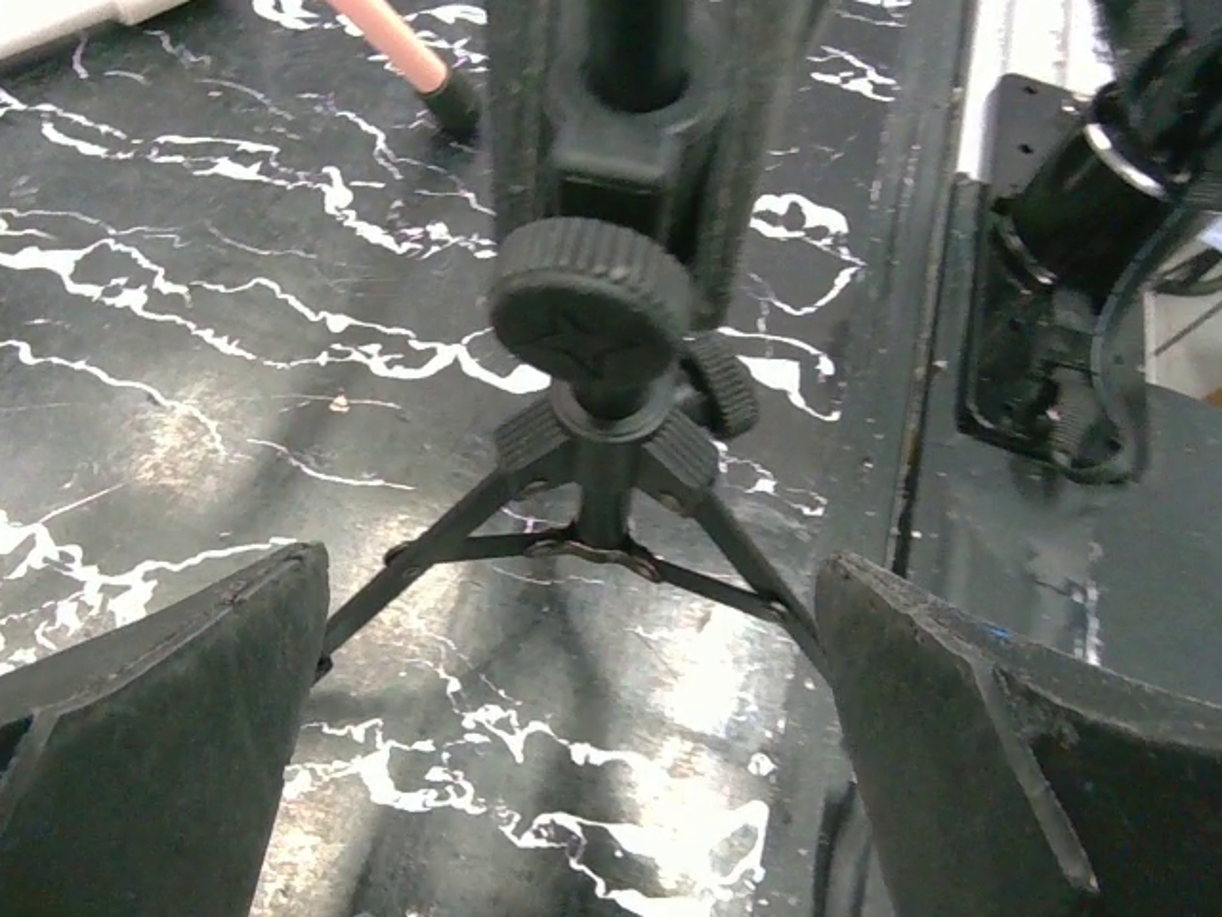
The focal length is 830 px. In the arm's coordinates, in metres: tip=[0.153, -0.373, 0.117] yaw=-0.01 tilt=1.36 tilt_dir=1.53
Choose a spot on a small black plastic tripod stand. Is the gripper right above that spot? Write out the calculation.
Small black plastic tripod stand: at (594, 295)
Going straight down, the gripper lands at: (569, 564)
Offset right in the picture ≈ -0.006 m (measured in the arm's xy plane; from this camera angle, the point appears right of the landing spot)
Offset up in the picture ≈ 0.000 m
Picture right, in the arm's axes = (cos(yaw), sin(yaw)) = (cos(-0.01), sin(-0.01)) = (1.000, -0.010)
Picture up, in the arm's axes = (-sin(yaw), cos(yaw)) = (0.010, 1.000)
Move = offset right × picture right + offset up × picture up = -0.006 × (1.000, -0.010) + 0.000 × (0.010, 1.000) = (-0.006, 0.000) m
New position = tip + move = (0.153, -0.373) + (-0.006, 0.000) = (0.147, -0.373) m
Length of the move = √((-0.006)² + 0.000²) = 0.006 m
Lined up (within 0.02 m)? 0.006 < 0.02, so yes
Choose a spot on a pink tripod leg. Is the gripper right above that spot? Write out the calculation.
Pink tripod leg: at (443, 86)
Going straight down, the gripper lands at: (569, 564)
Offset right in the picture ≈ -0.040 m
Offset up in the picture ≈ 0.212 m
Picture right, in the arm's axes = (cos(yaw), sin(yaw)) = (cos(-0.01), sin(-0.01)) = (1.000, -0.010)
Picture up, in the arm's axes = (-sin(yaw), cos(yaw)) = (0.010, 1.000)
Move = offset right × picture right + offset up × picture up = -0.040 × (1.000, -0.010) + 0.212 × (0.010, 1.000) = (-0.038, 0.212) m
New position = tip + move = (0.153, -0.373) + (-0.038, 0.212) = (0.115, -0.161) m
Length of the move = √((-0.038)² + 0.212²) = 0.215 m
Lined up (within 0.02 m)? 0.215 ≥ 0.02, so no
